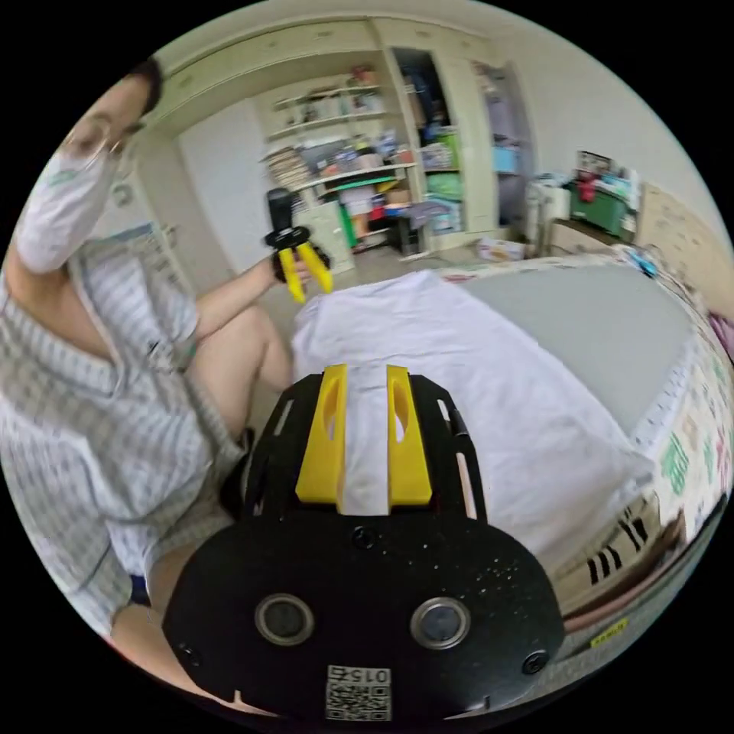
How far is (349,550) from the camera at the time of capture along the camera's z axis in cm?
4.2

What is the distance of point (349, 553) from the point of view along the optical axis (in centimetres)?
4.1

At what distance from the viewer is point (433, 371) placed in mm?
240

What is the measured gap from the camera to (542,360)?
0.696ft

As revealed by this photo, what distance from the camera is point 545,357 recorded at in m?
0.211

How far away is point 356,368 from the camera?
0.895 feet
